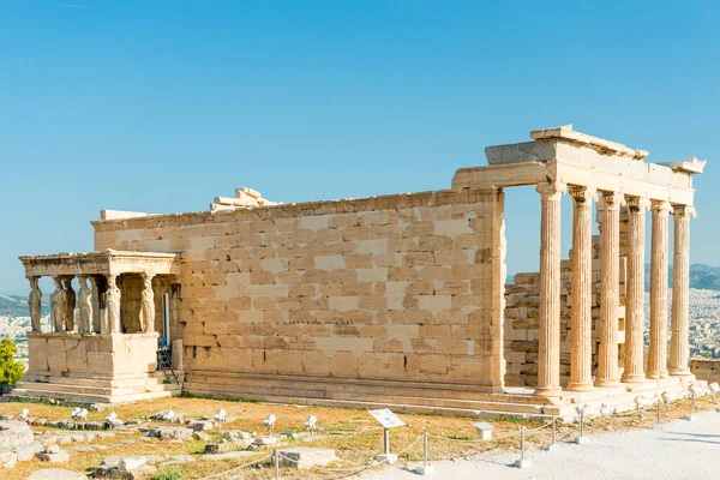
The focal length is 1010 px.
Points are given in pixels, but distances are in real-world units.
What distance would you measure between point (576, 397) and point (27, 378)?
47.1 ft

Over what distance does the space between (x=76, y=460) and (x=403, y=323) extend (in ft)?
25.4

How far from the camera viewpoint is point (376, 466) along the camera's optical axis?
1486cm

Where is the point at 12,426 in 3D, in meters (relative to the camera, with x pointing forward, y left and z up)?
(18.34, 6.32, -3.39)

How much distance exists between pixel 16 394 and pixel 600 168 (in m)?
15.5

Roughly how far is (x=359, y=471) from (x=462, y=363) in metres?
6.44

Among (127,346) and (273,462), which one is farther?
(127,346)

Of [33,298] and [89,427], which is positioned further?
[33,298]

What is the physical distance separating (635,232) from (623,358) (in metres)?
3.57

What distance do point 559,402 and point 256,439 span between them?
6.00m

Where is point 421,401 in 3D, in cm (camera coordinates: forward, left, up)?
(2072, -127, -332)

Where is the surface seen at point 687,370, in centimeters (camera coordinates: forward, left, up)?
(2486, -806, -321)

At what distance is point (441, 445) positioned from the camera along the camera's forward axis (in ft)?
54.2

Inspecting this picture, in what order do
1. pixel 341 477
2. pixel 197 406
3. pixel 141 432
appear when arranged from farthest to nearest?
pixel 197 406 → pixel 141 432 → pixel 341 477

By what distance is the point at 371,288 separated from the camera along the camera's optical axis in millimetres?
22000

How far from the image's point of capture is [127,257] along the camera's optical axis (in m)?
24.4

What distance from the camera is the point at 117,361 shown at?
24.1m

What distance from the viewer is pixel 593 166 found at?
20797 mm

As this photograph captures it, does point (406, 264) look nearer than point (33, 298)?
Yes

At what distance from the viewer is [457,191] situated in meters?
20.6

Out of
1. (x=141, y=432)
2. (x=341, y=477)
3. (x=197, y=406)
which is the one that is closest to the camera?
(x=341, y=477)

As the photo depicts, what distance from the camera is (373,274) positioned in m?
22.0

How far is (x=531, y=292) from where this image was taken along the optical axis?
25.4 m
